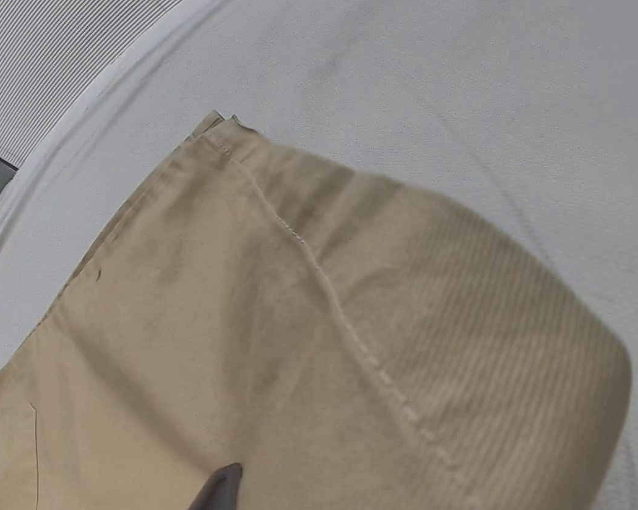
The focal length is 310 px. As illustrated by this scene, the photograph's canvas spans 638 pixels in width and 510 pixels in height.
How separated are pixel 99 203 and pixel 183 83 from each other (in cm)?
16.0

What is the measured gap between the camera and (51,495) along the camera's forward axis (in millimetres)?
100

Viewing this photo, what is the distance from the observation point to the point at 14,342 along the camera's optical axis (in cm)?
24.3

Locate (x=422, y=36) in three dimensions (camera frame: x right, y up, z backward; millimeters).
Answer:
(67, 131, -176)

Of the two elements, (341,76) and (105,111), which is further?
(105,111)

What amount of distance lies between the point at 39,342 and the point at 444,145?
279mm

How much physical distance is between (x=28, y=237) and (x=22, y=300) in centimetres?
15.1

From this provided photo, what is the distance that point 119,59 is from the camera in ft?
2.416

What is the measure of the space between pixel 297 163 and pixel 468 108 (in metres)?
0.081

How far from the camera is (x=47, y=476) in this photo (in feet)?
0.352

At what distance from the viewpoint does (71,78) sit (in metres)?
0.860

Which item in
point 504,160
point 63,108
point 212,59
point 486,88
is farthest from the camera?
point 63,108

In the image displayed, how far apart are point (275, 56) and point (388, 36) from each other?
96 mm

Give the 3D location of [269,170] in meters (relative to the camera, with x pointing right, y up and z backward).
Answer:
(-0.021, 0.038, -0.142)

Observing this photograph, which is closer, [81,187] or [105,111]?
[81,187]

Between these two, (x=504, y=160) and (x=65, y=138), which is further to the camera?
(x=65, y=138)

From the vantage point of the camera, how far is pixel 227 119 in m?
0.218

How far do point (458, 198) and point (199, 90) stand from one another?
26.3cm

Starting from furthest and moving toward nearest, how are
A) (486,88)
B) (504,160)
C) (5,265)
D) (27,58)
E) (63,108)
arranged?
(63,108) > (27,58) > (5,265) > (486,88) > (504,160)

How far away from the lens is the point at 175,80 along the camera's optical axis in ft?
1.075

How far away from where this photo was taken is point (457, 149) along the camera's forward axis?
0.418 ft

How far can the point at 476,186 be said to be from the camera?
0.116 m

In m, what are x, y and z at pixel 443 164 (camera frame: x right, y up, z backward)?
(0.050, 0.037, -0.126)
